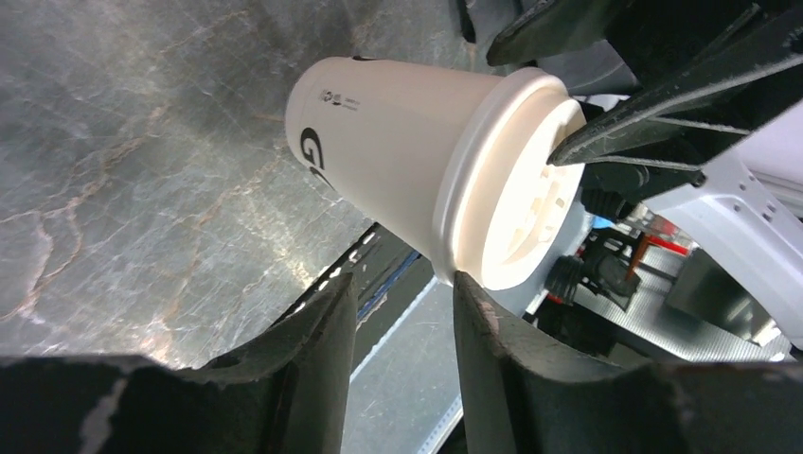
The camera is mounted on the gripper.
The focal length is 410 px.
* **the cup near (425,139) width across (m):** 0.072
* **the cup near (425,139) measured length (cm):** 12.6
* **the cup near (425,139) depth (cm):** 13.9
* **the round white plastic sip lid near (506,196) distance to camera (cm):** 13.2
